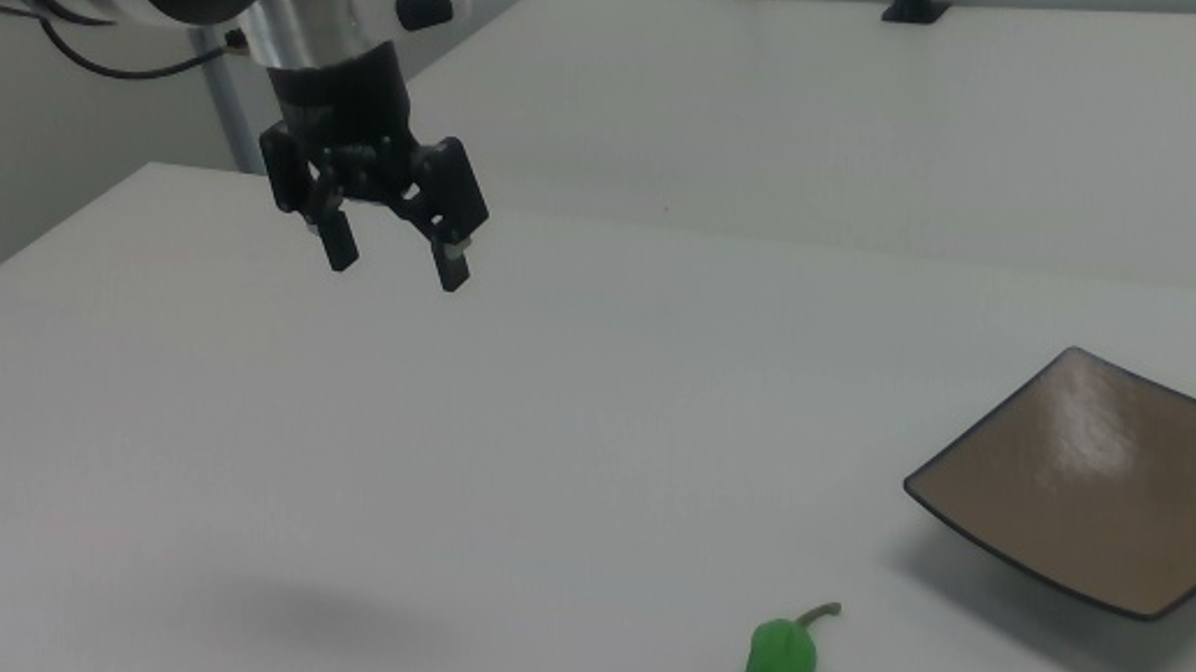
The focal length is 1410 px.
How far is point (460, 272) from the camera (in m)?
0.901
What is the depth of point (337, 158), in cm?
88.0
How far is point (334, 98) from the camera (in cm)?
82.3
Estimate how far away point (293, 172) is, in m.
0.916
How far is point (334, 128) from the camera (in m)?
0.833
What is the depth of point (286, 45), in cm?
79.7
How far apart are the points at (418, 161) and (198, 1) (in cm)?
18.8
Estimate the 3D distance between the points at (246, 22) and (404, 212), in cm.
14.6
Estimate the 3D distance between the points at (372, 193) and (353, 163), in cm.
2.2
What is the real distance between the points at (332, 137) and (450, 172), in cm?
7.2
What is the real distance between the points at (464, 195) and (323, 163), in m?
0.095
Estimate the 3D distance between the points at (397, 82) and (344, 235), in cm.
14.2
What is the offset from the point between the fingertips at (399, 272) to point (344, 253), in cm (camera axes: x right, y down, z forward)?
-4.0, -1.3, 1.2
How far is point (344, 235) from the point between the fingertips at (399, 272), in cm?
4.8
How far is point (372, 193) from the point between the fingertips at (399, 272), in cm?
7.0
